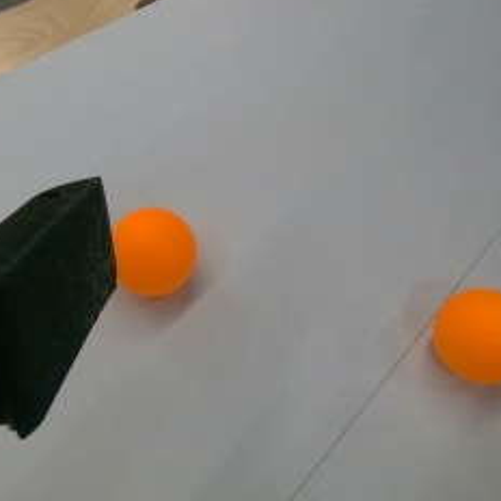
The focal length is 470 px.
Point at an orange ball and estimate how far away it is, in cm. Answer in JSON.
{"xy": [484, 327], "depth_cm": 18.4}
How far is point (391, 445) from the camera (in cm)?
19.2
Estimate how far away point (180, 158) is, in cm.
27.0
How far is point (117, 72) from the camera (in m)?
0.309
